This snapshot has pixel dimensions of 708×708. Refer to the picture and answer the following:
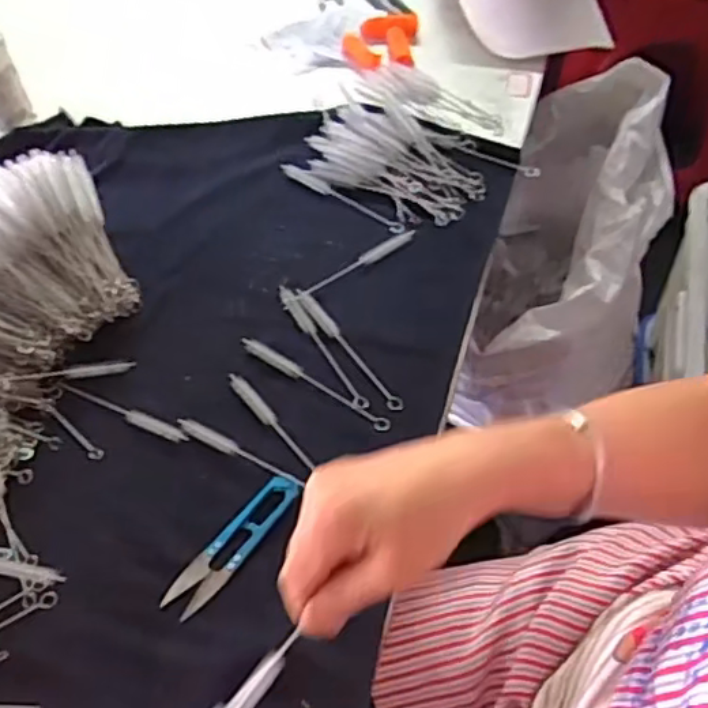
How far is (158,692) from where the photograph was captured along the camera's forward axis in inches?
18.10

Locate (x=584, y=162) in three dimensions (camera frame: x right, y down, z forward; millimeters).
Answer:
(309, -256, 1114)

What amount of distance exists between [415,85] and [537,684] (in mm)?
561

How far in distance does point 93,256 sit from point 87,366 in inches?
3.54

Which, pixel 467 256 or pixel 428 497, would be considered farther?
pixel 467 256

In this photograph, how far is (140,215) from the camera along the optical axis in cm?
71.6

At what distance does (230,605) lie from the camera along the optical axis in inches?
19.37

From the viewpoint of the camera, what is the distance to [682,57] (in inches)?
52.75

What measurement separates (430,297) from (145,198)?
0.284m

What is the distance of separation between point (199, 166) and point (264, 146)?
65 millimetres

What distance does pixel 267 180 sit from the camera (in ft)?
2.438

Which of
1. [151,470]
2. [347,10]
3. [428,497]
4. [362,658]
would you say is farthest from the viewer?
[347,10]

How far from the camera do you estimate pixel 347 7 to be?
88.0cm

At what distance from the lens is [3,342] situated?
0.574 m

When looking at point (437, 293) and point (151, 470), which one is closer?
point (151, 470)

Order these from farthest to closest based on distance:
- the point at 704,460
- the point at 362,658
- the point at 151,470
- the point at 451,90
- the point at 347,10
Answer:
the point at 347,10 → the point at 451,90 → the point at 151,470 → the point at 362,658 → the point at 704,460

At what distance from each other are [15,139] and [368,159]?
0.347 meters

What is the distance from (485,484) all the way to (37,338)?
0.375 m

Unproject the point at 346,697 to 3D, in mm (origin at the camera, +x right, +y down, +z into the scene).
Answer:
(-5, 209, 468)

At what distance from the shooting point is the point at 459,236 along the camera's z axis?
694 millimetres

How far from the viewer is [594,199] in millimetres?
873

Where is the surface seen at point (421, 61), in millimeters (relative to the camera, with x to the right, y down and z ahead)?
(66, -291, 821)

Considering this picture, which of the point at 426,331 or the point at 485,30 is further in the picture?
the point at 485,30
